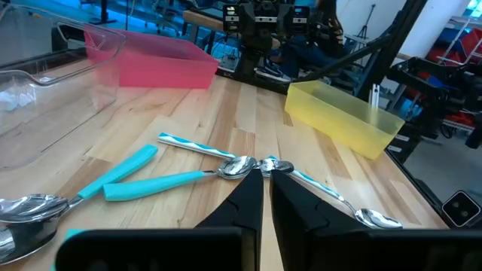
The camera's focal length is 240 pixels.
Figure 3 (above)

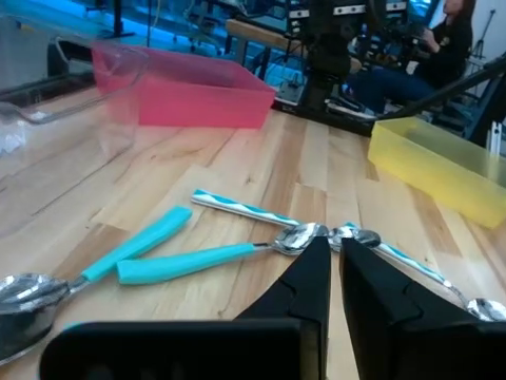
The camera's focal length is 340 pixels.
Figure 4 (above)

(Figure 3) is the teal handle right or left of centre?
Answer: left
